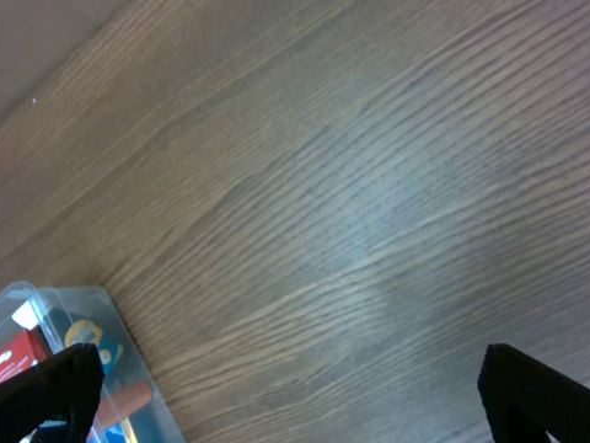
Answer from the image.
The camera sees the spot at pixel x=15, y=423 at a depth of 6.7 cm.
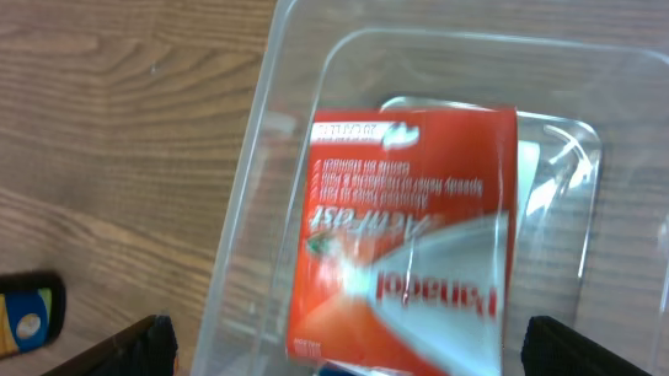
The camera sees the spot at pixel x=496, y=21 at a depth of 20.2 cm.
